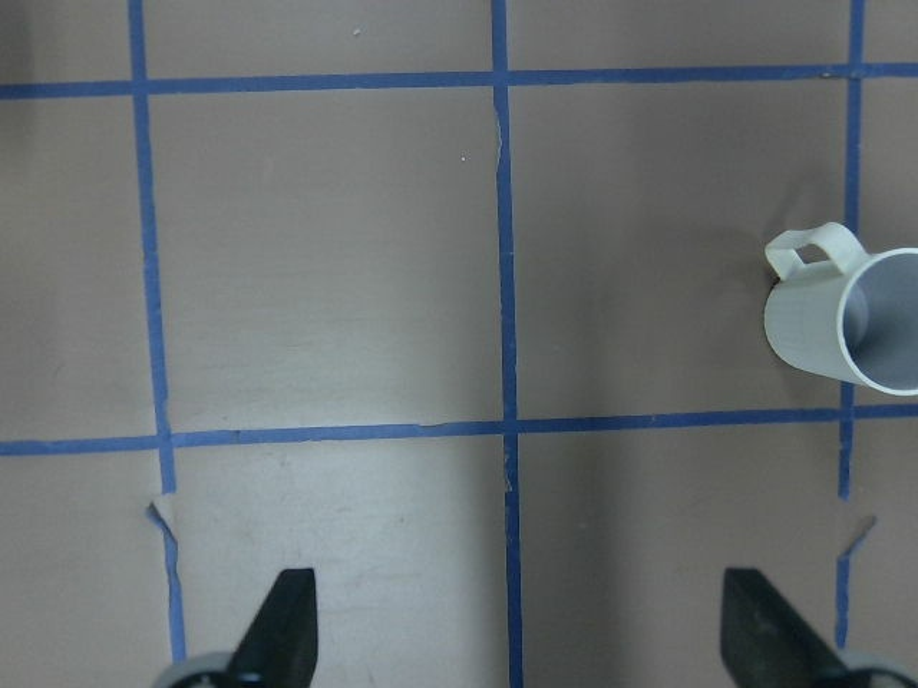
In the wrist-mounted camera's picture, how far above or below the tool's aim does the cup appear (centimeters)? up: 5.0
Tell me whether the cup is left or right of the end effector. right
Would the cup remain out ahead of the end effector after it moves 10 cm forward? Yes
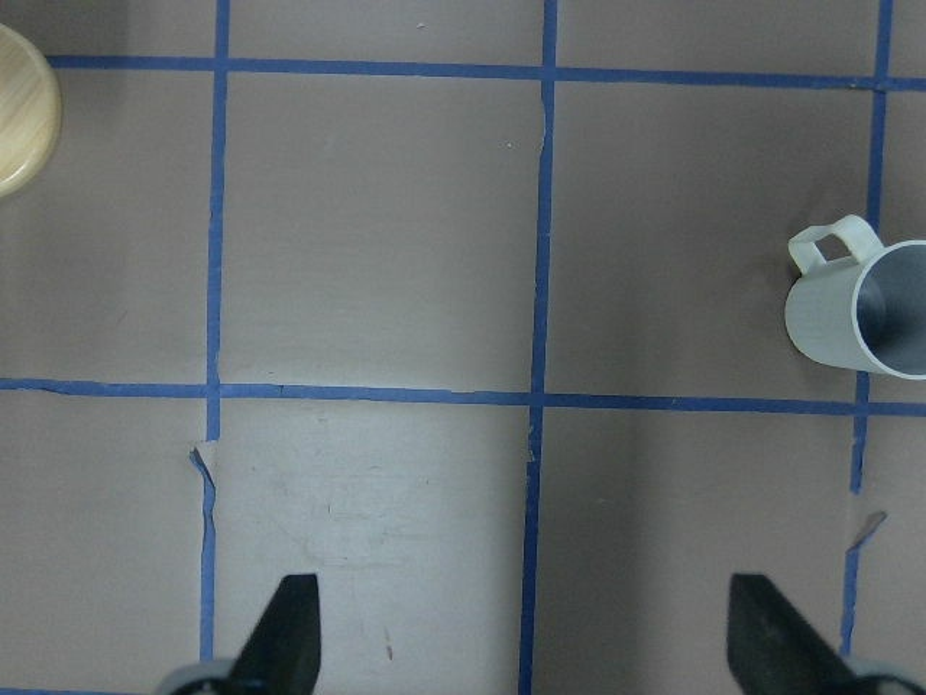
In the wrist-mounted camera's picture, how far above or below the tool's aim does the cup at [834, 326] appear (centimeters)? up: 4.2
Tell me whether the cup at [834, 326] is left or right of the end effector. right
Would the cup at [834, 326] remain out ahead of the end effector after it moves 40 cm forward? No
